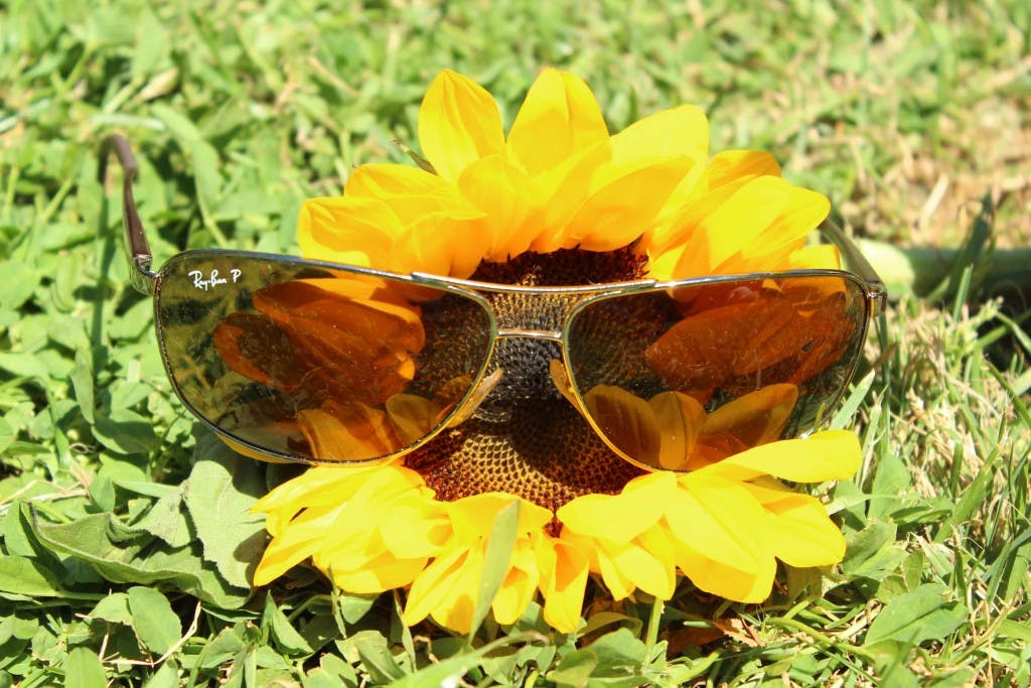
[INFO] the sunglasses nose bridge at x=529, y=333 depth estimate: 32.1cm
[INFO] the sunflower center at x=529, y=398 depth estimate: 33.1cm
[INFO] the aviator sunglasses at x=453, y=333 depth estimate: 31.7cm
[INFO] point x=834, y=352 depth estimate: 32.7cm
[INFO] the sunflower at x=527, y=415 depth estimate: 33.0cm
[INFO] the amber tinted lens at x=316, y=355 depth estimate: 31.4cm
